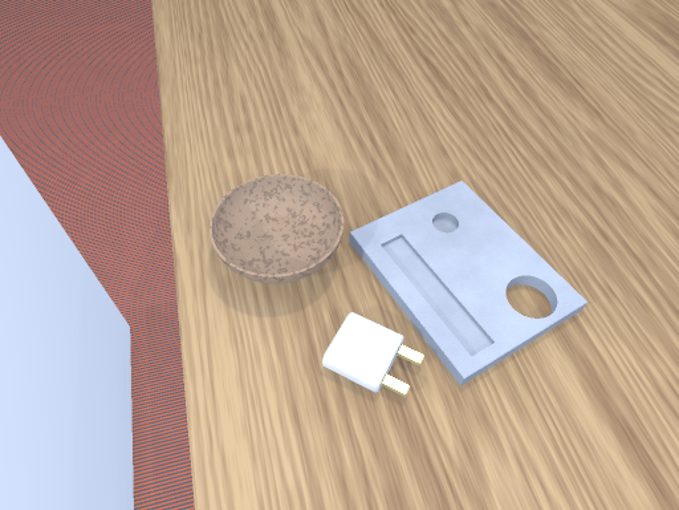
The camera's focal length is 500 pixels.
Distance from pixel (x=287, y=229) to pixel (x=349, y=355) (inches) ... 5
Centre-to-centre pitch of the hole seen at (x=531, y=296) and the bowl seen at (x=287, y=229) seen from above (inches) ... 7
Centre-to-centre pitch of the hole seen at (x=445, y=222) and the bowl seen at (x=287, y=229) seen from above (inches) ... 5
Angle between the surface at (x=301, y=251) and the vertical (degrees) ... 90
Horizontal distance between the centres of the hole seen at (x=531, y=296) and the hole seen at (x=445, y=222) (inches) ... 3
